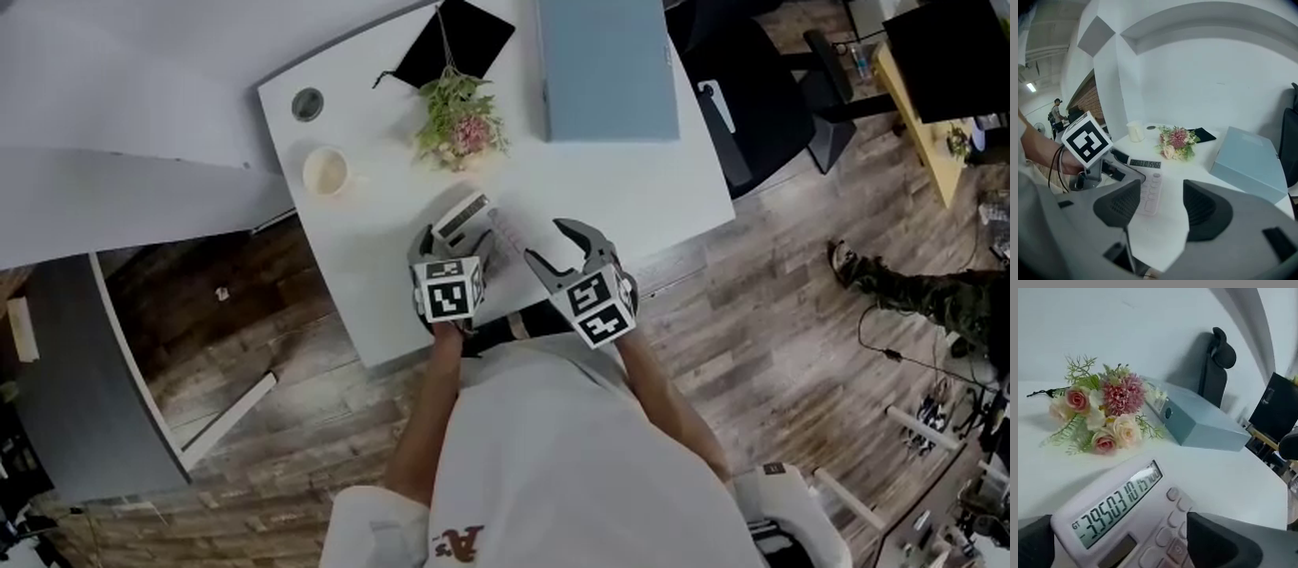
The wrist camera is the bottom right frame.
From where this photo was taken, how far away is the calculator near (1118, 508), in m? 0.090
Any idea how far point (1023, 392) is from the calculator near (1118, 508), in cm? 34.7
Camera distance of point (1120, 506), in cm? 9.2
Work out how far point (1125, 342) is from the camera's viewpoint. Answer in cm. 50.5
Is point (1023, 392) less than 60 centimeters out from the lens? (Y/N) Y
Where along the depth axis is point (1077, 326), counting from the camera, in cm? 35.9
